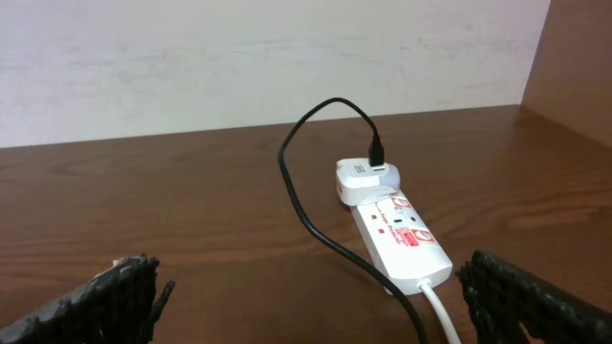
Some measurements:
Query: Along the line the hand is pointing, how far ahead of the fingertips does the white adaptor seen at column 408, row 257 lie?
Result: 0.152m
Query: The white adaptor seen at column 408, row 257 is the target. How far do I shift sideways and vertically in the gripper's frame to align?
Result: 0.095m right, 0.117m down
